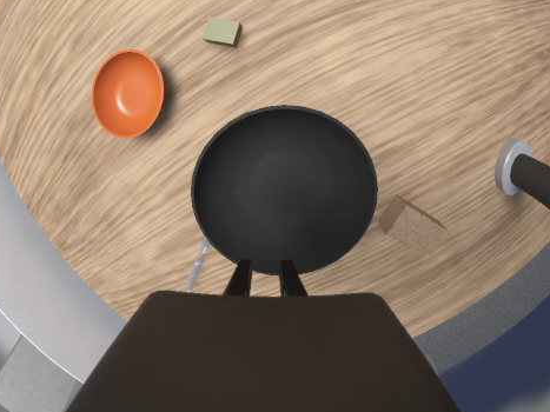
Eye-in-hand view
What's the as-the-crow-flies distance from the spot at <161, 118> to the block at <223, 32>?
(1) 59 mm (2) 114 mm
(2)
What's the as-the-crow-flies distance from the spot at <351, 145> to the bowl at <284, 188>?
(1) 91 mm (2) 320 mm (3) 49 mm (4) 171 mm
(1)
What's the as-the-crow-flies distance from the spot at <31, 124> to the box at <411, 226>?
(1) 1873 mm (2) 1030 mm (3) 567 mm (4) 3404 mm
(3)
